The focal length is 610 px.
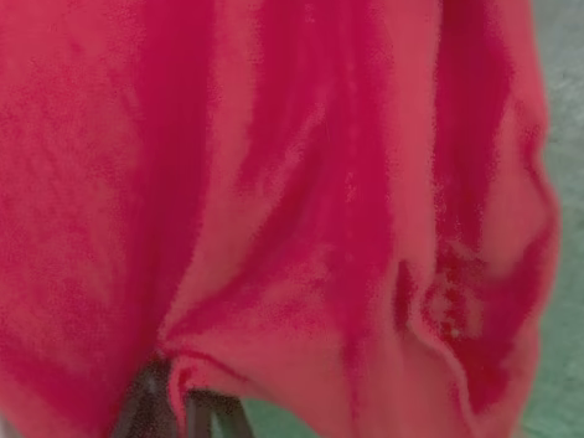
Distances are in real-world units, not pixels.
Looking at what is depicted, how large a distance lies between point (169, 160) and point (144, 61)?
0.53 inches

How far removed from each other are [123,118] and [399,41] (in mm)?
36

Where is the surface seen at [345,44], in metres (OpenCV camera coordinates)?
(0.006, -0.021, 0.080)

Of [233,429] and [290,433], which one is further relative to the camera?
[290,433]

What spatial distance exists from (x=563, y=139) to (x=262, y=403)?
56 millimetres

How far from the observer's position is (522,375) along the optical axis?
8.9 centimetres

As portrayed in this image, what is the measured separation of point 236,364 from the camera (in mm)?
83

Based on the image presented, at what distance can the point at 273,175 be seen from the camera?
83mm

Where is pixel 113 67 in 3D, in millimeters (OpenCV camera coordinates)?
(-24, -21, 82)

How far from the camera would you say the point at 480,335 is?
86mm

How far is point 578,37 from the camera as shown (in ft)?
0.285

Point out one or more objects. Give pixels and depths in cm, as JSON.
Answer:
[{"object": "garment", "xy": [117, 135], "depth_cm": 8.4}]

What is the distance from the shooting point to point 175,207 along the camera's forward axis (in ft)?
0.279

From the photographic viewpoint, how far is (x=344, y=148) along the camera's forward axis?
0.269 feet

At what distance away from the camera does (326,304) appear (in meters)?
0.083

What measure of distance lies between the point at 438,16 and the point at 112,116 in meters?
0.043
